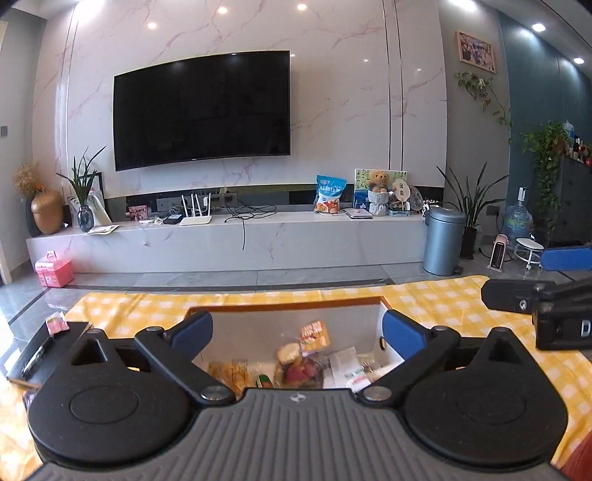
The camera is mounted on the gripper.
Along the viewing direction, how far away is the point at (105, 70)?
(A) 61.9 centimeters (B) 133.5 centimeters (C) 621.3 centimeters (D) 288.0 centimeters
B
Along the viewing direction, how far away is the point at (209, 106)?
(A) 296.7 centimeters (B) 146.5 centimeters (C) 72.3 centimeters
B
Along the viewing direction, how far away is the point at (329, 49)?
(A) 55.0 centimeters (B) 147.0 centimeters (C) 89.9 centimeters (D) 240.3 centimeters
B
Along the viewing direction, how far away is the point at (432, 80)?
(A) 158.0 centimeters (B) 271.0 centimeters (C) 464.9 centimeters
A
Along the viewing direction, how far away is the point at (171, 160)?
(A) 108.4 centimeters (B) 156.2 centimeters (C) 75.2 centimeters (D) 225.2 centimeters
B
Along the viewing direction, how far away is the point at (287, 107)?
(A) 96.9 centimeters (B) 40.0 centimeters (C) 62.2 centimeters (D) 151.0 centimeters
D
